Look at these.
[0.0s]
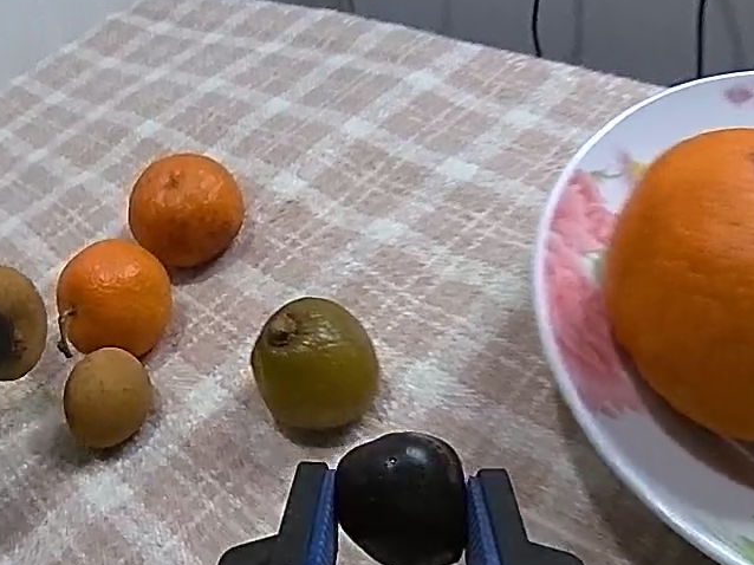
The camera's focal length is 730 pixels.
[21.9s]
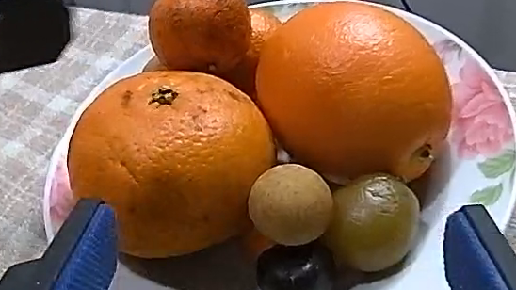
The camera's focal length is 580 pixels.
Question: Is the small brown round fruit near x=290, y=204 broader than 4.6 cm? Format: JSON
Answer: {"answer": false}

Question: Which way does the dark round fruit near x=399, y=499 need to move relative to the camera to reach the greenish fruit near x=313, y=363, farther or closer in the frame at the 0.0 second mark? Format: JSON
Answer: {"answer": "farther"}

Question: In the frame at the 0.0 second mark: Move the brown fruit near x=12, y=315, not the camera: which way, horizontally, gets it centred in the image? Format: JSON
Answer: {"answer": "right"}

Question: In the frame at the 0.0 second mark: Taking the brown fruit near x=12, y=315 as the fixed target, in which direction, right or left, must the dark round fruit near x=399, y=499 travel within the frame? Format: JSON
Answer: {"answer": "left"}

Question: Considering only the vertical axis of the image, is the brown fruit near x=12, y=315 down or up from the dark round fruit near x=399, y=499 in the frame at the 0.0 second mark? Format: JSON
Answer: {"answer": "up"}

